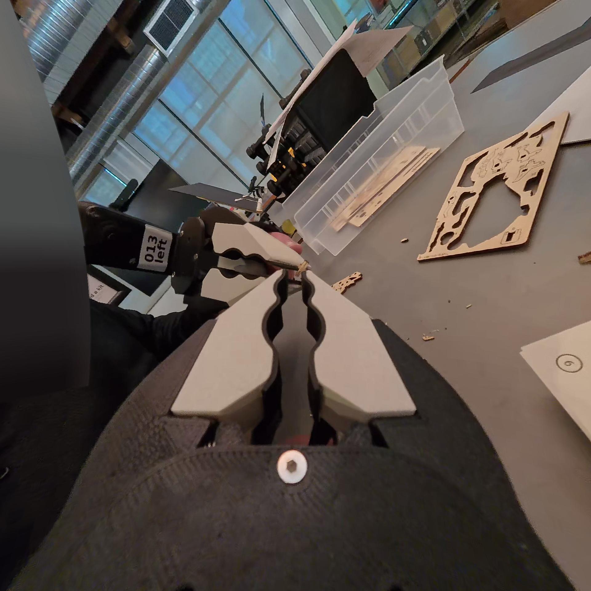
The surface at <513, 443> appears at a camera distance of 5 in.
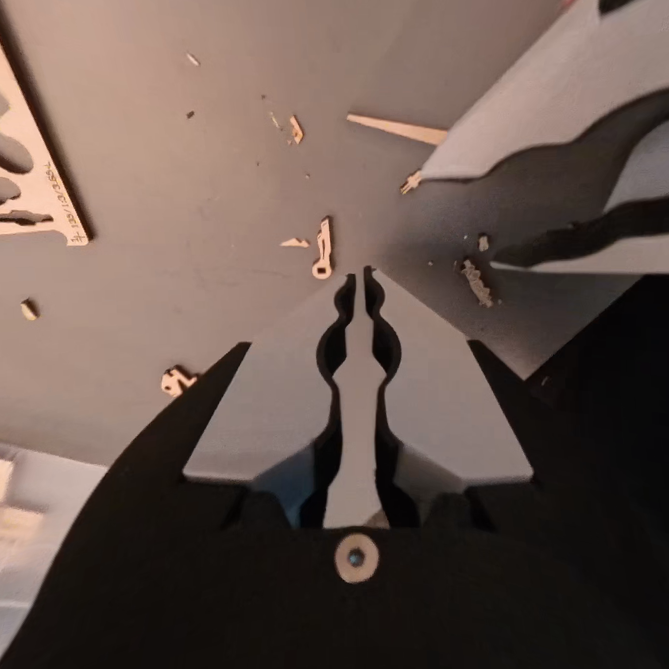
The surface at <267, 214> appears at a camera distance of 6 in.
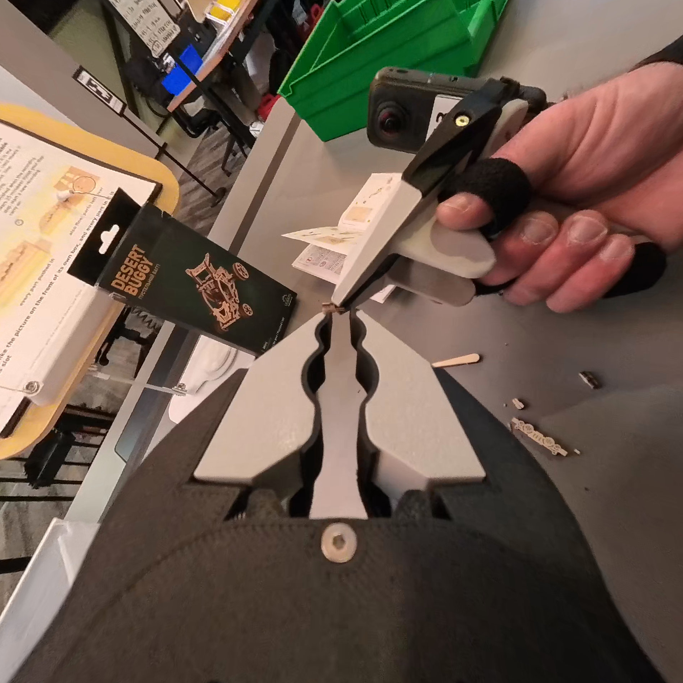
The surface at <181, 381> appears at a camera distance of 18 in.
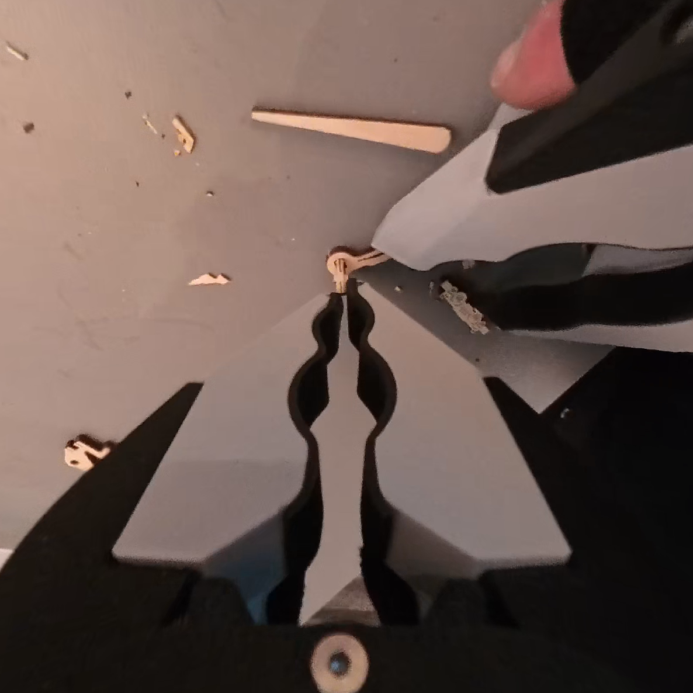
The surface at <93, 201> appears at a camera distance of 5 in.
